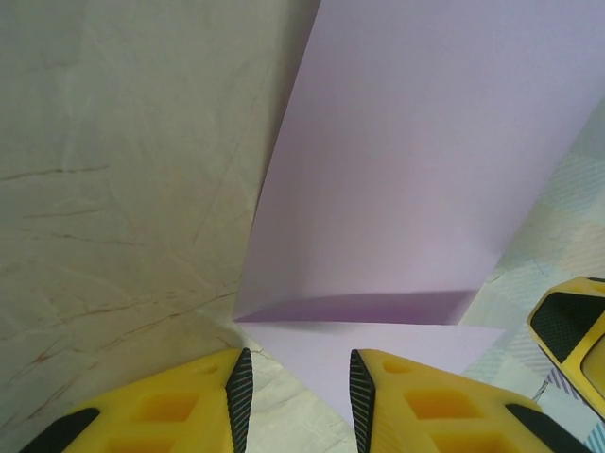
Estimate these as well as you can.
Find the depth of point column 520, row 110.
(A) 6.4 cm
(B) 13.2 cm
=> B
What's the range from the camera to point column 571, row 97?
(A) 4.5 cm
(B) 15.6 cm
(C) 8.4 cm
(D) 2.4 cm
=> B
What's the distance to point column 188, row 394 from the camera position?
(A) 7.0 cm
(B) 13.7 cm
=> A
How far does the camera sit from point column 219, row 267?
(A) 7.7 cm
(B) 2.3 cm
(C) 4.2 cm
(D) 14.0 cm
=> A
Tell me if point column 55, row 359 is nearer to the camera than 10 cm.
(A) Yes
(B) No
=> A
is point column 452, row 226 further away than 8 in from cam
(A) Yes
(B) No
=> B
